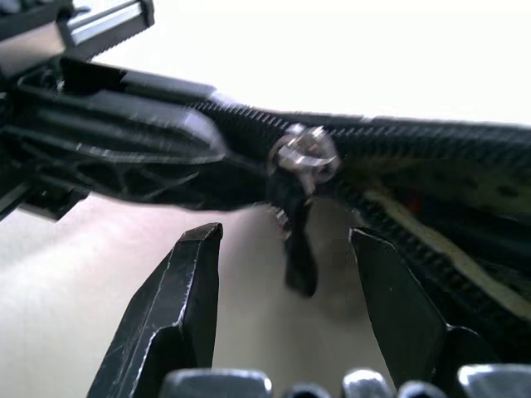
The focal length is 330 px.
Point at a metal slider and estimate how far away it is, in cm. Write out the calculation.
Position in the image: (304, 151)
Edge pixels: (278, 140), (335, 172)
Size in pixels = sqrt((335 - 278)^2 + (172 - 140)^2) = 65 px
Real size ≈ 1.6 cm
Depth = focal length * real size / size in pixels = 330 * 1.6 / 65 = 8.1 cm
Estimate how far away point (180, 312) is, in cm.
6.0
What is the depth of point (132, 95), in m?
0.092
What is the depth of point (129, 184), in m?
0.091
